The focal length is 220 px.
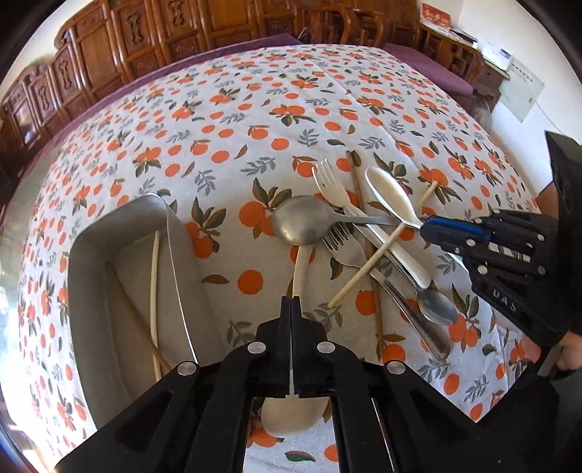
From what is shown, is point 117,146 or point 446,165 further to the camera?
point 117,146

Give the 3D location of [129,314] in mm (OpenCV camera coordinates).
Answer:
(-152, 63, 164)

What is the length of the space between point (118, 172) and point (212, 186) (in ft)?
0.573

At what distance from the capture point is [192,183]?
8.73 inches

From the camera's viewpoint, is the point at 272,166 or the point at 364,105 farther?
the point at 364,105

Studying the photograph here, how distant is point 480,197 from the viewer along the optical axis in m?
0.216

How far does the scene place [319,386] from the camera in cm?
6.8

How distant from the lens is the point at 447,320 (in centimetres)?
15.2

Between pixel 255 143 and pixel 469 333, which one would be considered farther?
pixel 255 143

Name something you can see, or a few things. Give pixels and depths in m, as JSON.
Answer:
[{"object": "orange-print cloth", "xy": [254, 120], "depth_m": 0.263}, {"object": "metal spoon", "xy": [303, 225], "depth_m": 0.183}]

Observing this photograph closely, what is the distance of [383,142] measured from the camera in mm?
245

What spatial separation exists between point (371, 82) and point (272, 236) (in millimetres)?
374

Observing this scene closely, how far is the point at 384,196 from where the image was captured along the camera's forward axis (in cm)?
18.2

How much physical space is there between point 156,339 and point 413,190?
295 mm

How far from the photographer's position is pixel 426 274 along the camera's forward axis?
6.73 inches

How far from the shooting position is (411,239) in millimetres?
192

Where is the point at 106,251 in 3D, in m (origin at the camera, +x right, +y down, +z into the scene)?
(-0.191, 0.005, 0.173)

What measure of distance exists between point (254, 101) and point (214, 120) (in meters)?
0.070
